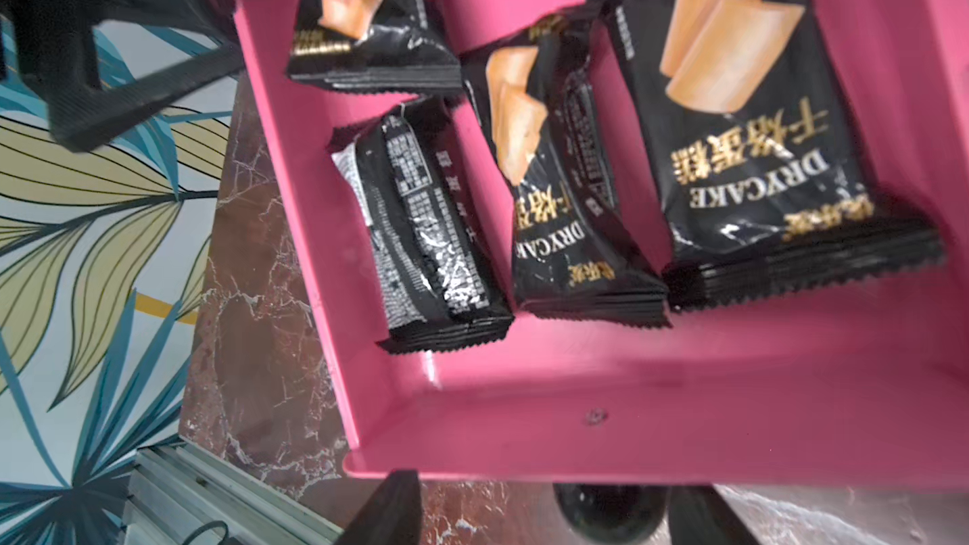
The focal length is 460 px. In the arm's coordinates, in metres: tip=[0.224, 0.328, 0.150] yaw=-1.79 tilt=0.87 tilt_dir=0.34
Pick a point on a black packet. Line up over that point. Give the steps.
Black packet: pixel (397, 157)
Where the gripper would land: (585, 474)
Error right in the image ≈ -0.061 m
Error up in the image ≈ 0.085 m
Image right, in the arm's axes = (cos(yaw), sin(yaw)) = (cos(-1.79), sin(-1.79)) = (-0.217, -0.976)
Image up, in the arm's axes = (-sin(yaw), cos(yaw)) = (0.976, -0.217)
Move = error right × image right + error up × image up = -0.061 × (-0.217, -0.976) + 0.085 × (0.976, -0.217) = (0.096, 0.041) m
Goal = tip + move = (0.224, 0.328) + (0.096, 0.041) = (0.320, 0.369) m
Length of the move = √(0.096² + 0.041²) = 0.104 m
Lined up before moving (within 0.02 m)? 0.104 ≥ 0.02, so no
